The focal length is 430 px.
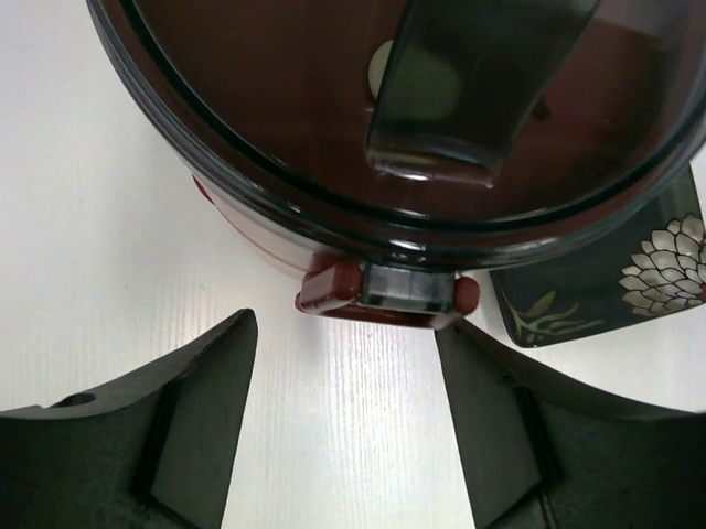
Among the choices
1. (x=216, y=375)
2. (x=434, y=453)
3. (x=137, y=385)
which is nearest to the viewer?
(x=137, y=385)

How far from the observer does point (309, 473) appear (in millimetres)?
310

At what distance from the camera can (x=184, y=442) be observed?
8.6 centimetres

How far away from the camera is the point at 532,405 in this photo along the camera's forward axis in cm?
7.5

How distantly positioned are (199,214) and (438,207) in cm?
26.5

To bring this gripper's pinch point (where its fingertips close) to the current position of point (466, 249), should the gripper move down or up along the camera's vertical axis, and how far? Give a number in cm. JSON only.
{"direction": "up", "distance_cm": 2.3}

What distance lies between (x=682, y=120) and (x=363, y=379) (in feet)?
0.872

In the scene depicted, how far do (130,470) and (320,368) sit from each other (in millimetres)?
254

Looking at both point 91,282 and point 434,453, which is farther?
point 434,453

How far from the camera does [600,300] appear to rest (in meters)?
0.341

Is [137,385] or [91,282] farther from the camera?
[91,282]

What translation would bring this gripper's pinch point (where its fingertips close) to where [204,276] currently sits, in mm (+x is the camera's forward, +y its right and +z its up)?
(158, -105, 14)

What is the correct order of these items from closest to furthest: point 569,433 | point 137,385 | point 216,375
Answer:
1. point 569,433
2. point 137,385
3. point 216,375

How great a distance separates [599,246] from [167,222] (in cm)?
33.7

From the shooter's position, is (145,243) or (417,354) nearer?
(145,243)

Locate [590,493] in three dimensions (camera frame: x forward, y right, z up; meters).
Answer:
(0.060, 0.033, -0.032)

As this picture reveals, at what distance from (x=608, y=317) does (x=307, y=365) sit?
0.775 ft

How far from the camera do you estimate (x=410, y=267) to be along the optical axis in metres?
0.083

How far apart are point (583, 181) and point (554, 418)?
0.046m

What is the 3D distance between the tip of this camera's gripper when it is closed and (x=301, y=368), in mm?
177

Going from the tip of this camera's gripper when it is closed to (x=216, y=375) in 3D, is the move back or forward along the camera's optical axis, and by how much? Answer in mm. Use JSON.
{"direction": "back", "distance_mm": 44}

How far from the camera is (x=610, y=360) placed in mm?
352

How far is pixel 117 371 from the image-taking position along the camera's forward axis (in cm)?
29.4

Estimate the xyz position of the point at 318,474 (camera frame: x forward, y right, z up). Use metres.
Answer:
(0.311, -0.026, -0.150)

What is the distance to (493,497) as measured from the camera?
95 mm

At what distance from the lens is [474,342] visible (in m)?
0.113

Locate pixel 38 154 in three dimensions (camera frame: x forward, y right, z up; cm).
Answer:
(29.4, -21.9, 7.9)
